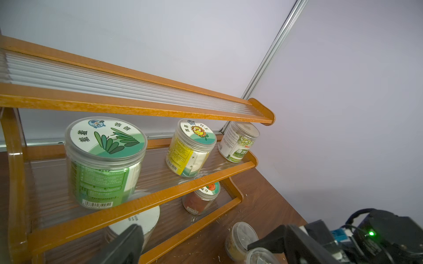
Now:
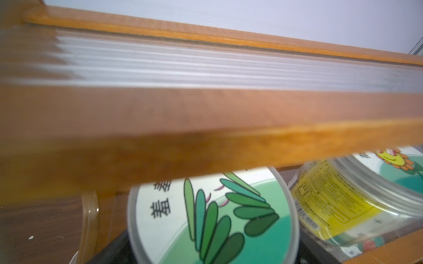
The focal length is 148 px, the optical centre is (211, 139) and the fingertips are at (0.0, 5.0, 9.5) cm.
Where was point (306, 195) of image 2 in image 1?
[171, 153]
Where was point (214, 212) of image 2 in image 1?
[111, 141]
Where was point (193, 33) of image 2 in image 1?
[99, 67]
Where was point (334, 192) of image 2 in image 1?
[179, 148]
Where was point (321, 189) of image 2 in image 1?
[175, 148]
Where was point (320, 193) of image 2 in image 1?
[175, 150]
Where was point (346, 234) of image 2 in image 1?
[186, 168]
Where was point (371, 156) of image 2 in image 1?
[191, 131]
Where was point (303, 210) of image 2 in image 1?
[170, 162]
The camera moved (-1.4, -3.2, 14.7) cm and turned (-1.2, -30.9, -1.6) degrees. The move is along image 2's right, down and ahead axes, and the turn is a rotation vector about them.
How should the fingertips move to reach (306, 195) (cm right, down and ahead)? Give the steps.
Match in image 1: (171, 153)
Lens distortion: small
Corrected for the turn = (171, 153) rotated by (1.2, 30.9, 1.6) degrees = (252, 150)
Parallax in x = 252 − 306 = -54 px
Pixels from centre = 252 − 211 = 41 px
Depth = (focal length × move right − pixels from centre × move ahead) / parallax = (148 × (-1.4) − 41 × 14.7) / (-54) = (-207.2 − 602.7) / (-54) = -809.9 / (-54) = 15.0 cm
Right of the camera ≈ 9.6 cm
Down from the camera ≈ 5.3 cm
From the fingertips = (right, down, depth) − fingertips = (9.6, 5.3, 15.0) − (0.0, 5.0, 9.5) = (9.6, 0.3, 5.5) cm
Is that point where the fingertips would close? no
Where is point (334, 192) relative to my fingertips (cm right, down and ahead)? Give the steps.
Match in image 1: (179, 148)
Lens distortion: small
Corrected for the turn = (179, 148) rotated by (1.2, 30.9, 1.6) degrees = (261, 145)
Parallax in x = 261 − 334 = -73 px
Pixels from centre = 261 − 211 = 50 px
Depth = (focal length × move right − pixels from centre × move ahead) / parallax = (148 × (-1.4) − 50 × 14.7) / (-73) = (-207.2 − 735) / (-73) = -942.2 / (-73) = 12.9 cm
Right of the camera ≈ 10.8 cm
Down from the camera ≈ 4.3 cm
From the fingertips = (right, down, depth) − fingertips = (10.8, 4.3, 12.9) − (0.0, 5.0, 9.5) = (10.8, -0.7, 3.4) cm
Is that point where the fingertips would close? no
